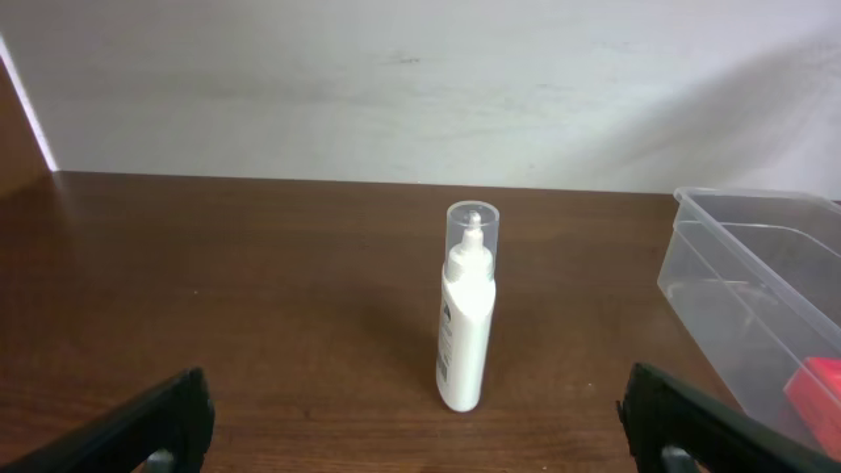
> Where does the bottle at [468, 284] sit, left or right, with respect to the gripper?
right
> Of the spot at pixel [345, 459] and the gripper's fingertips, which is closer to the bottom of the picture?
the spot at pixel [345, 459]
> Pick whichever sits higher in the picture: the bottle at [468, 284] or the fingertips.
the bottle at [468, 284]
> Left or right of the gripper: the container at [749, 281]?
right
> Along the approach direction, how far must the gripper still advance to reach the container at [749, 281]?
about 17.7 centimeters
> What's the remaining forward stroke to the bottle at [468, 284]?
about 13.8 centimeters
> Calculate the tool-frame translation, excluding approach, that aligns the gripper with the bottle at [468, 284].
right by 2.7 centimeters, down by 6.0 centimeters
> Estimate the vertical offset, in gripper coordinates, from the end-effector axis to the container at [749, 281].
down by 8.3 centimeters
